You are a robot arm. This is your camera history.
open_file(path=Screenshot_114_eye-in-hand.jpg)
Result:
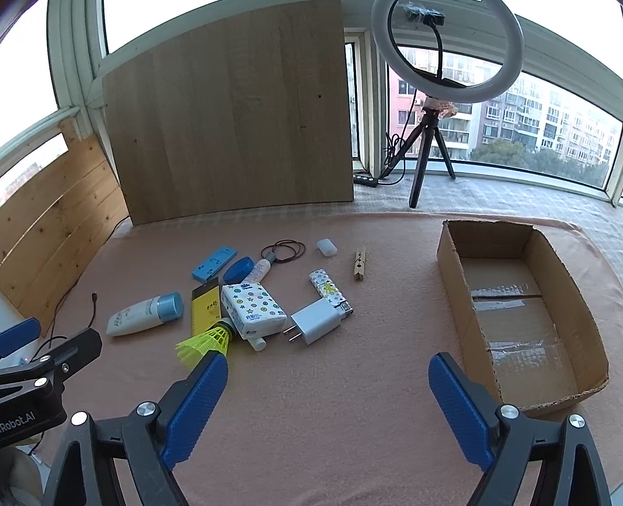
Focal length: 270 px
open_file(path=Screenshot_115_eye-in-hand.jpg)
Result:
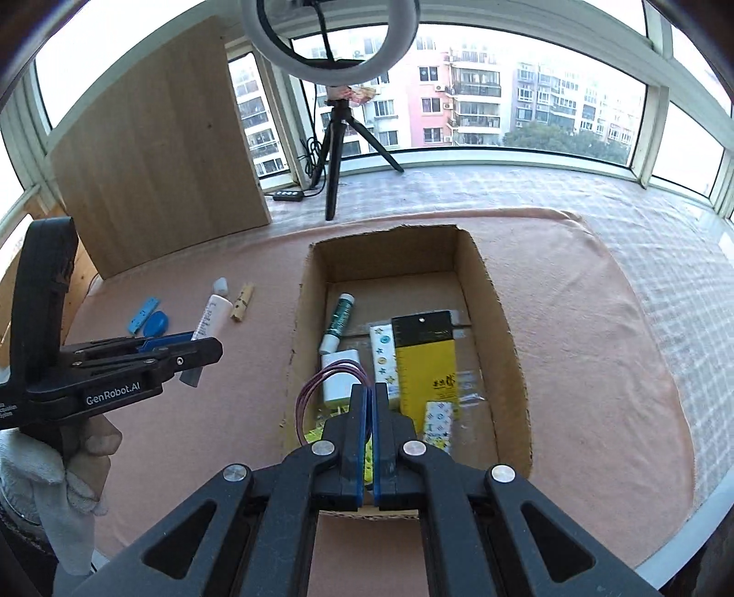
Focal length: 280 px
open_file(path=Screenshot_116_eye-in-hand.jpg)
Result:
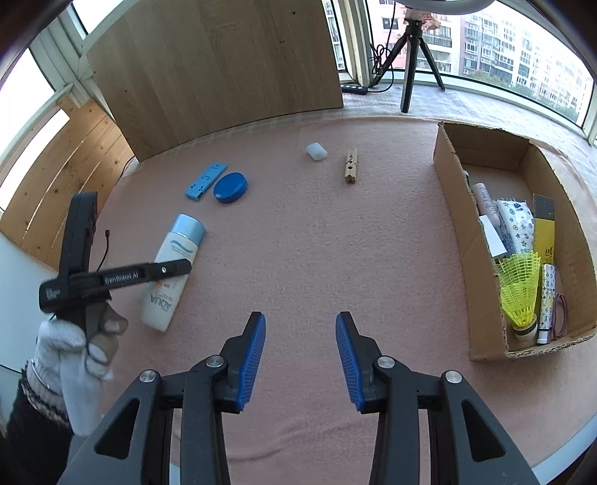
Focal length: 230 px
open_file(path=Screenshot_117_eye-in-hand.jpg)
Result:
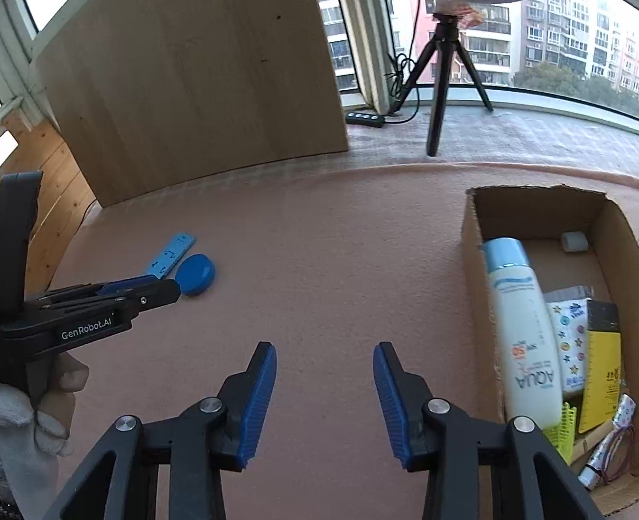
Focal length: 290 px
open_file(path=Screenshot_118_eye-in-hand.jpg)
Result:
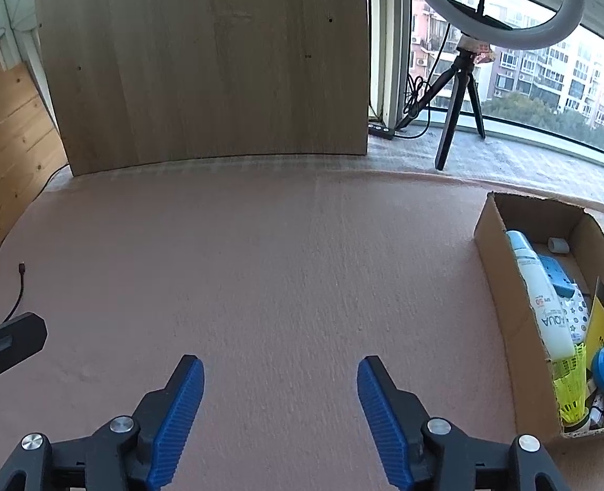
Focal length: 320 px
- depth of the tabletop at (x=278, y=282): 29.5 cm
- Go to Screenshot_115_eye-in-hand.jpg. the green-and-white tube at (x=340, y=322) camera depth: 26.4 cm
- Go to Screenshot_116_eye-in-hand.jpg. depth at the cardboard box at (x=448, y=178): 19.3 cm
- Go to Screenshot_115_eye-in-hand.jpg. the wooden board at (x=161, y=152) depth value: 31.0 cm
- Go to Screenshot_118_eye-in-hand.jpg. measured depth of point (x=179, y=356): 24.4 cm
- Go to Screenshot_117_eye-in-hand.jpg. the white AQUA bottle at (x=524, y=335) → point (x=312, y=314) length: 16.2 cm
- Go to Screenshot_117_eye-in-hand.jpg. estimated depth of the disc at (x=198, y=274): 28.4 cm
